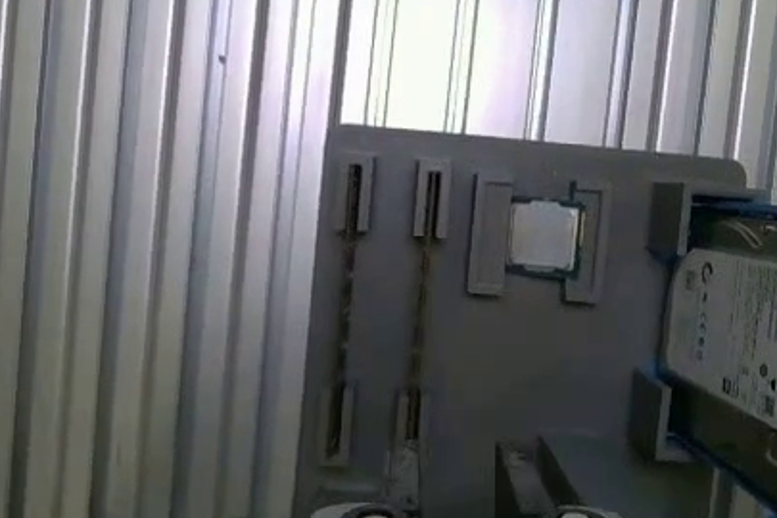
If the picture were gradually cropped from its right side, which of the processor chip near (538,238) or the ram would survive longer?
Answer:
the ram
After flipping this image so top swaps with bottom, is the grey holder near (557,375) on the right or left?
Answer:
right
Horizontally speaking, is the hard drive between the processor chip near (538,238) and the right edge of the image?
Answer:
yes
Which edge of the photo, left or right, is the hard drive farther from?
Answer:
left
